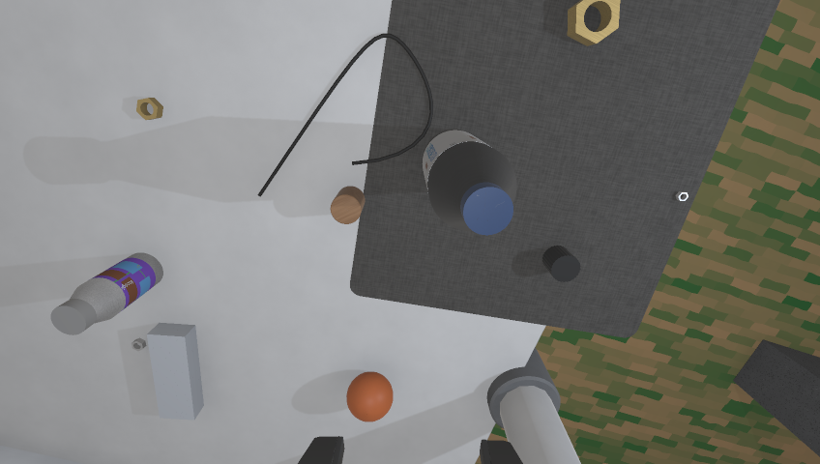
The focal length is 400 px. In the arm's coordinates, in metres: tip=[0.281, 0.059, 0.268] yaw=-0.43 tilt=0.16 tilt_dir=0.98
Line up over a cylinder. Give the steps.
Cylinder: at (347, 205)
Spot straight below the gripper: (407, 172)
Offset right in the image ≈ -0.059 m
Offset up in the image ≈ -0.026 m
Image right, in the arm's axes = (cos(yaw), sin(yaw)) = (cos(-0.43), sin(-0.43)) = (0.909, -0.417)
Image up, in the arm's axes = (-sin(yaw), cos(yaw)) = (0.417, 0.909)
Move = offset right * image right + offset up * image up = -0.059 * (0.909, -0.417) + (-0.026) * (0.417, 0.909) = (-0.064, 0.001) m
New position = tip + move = (0.281, 0.059) + (-0.064, 0.001) = (0.217, 0.060) m
Length of the move = sqrt((-0.064)^2 + 0.001^2) = 0.064 m
Lined up before the move (within 0.02 m)? 0.064 >= 0.02, so no
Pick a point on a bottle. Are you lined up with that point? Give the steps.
Bottle: at (463, 173)
Spot straight below the gripper: (407, 172)
Offset right in the image ≈ 0.036 m
Offset up in the image ≈ 0.030 m
Image right, in the arm's axes = (cos(yaw), sin(yaw)) = (cos(-0.43), sin(-0.43)) = (0.909, -0.417)
Image up, in the arm's axes = (-sin(yaw), cos(yaw)) = (0.417, 0.909)
Move = offset right * image right + offset up * image up = 0.036 * (0.909, -0.417) + 0.030 * (0.417, 0.909) = (0.045, 0.012) m
New position = tip + move = (0.281, 0.059) + (0.045, 0.012) = (0.326, 0.071) m
Length of the move = sqrt(0.045^2 + 0.012^2) = 0.047 m
Lined up (within 0.02 m)? 0.047 >= 0.02, so no
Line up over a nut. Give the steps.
Nut: at (604, 26)
Spot straight below the gripper: (407, 172)
Offset right in the image ≈ 0.179 m
Offset up in the image ≈ 0.139 m
Image right, in the arm's axes = (cos(yaw), sin(yaw)) = (cos(-0.43), sin(-0.43)) = (0.909, -0.417)
Image up, in the arm's axes = (-sin(yaw), cos(yaw)) = (0.417, 0.909)
Move = offset right * image right + offset up * image up = 0.179 * (0.909, -0.417) + 0.139 * (0.417, 0.909) = (0.221, 0.052) m
New position = tip + move = (0.281, 0.059) + (0.221, 0.052) = (0.502, 0.111) m
Length of the move = sqrt(0.221^2 + 0.052^2) = 0.227 m
Lined up before the move (within 0.02 m)? 0.227 >= 0.02, so no
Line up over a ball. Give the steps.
Ball: at (369, 396)
Spot straight below the gripper: (407, 172)
Offset right in the image ≈ -0.041 m
Offset up in the image ≈ -0.251 m
Image right, in the arm's axes = (cos(yaw), sin(yaw)) = (cos(-0.43), sin(-0.43)) = (0.909, -0.417)
Image up, in the arm's axes = (-sin(yaw), cos(yaw)) = (0.417, 0.909)
Move = offset right * image right + offset up * image up = -0.041 * (0.909, -0.417) + (-0.251) * (0.417, 0.909) = (-0.142, -0.211) m
New position = tip + move = (0.281, 0.059) + (-0.142, -0.211) = (0.139, -0.152) m
Length of the move = sqrt((-0.142)^2 + (-0.211)^2) = 0.254 m
Lined up before the move (within 0.02 m)? 0.254 >= 0.02, so no
